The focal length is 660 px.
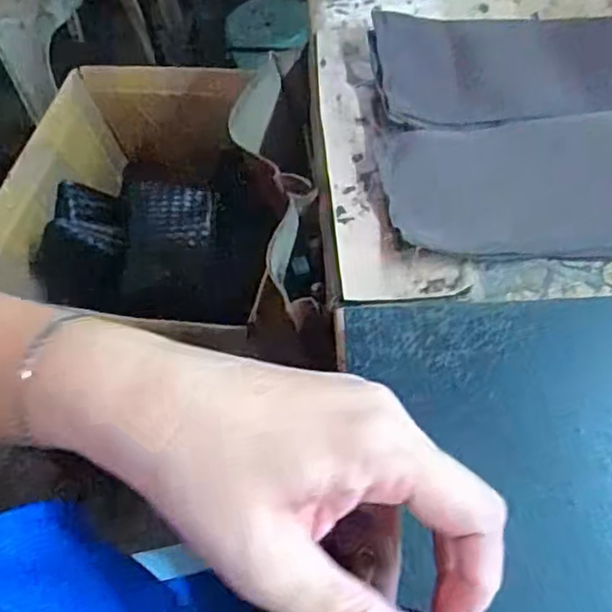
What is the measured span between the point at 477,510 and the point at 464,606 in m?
0.031

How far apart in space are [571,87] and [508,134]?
0.076 meters

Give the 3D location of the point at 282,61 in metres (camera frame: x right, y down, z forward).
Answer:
(-0.021, -0.222, 0.600)

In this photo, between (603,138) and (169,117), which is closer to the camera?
(603,138)

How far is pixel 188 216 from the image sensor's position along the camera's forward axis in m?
0.816

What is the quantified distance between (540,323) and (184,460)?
25.8cm

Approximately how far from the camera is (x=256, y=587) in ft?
0.623

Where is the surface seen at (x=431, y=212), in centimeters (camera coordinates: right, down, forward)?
(8.4, -6.3, 44.2)

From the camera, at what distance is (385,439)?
0.643 ft

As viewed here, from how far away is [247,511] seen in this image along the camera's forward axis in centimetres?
19.2

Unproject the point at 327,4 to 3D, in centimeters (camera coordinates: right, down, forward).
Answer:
(2.1, -28.3, 61.7)

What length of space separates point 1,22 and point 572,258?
1420 mm

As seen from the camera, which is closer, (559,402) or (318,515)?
(318,515)

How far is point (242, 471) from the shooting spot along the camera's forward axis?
19.3cm

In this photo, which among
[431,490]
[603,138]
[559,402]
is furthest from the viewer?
[603,138]

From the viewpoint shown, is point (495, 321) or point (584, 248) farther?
point (584, 248)

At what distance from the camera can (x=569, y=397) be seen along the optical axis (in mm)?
360

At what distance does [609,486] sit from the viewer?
0.329 metres

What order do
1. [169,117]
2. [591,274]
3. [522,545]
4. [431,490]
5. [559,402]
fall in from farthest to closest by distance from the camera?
1. [169,117]
2. [591,274]
3. [559,402]
4. [522,545]
5. [431,490]

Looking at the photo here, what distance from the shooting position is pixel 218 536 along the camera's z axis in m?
0.193

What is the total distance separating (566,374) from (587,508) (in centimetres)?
7.6

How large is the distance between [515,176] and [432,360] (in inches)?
6.72

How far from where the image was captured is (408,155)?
1.535 feet
